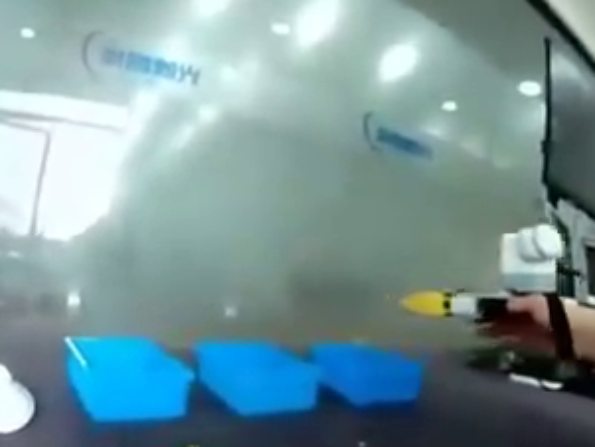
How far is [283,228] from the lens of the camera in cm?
88.0

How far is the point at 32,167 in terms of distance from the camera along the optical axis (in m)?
0.640

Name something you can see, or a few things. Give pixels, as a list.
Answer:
- frosted glass wall [257, 159]

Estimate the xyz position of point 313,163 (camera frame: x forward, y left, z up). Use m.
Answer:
(0.919, -0.034, 0.133)

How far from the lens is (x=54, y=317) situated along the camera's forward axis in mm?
650

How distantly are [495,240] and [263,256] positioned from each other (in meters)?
0.810

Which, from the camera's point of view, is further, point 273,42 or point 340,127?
point 340,127

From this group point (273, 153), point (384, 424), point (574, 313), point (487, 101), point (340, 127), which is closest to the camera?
point (574, 313)

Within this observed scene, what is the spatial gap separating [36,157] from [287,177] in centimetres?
50.8

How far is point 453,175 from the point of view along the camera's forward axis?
1154 mm

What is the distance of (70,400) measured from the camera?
39.5cm

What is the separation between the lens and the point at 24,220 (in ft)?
2.072

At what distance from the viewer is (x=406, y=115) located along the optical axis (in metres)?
1.064

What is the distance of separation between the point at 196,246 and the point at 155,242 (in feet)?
0.268

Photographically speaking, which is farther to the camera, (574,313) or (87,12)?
(87,12)

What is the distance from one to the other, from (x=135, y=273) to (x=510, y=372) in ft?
2.588

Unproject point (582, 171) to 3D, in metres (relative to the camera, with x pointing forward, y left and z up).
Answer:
(0.857, -0.692, 0.152)

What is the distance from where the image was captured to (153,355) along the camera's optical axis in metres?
0.508
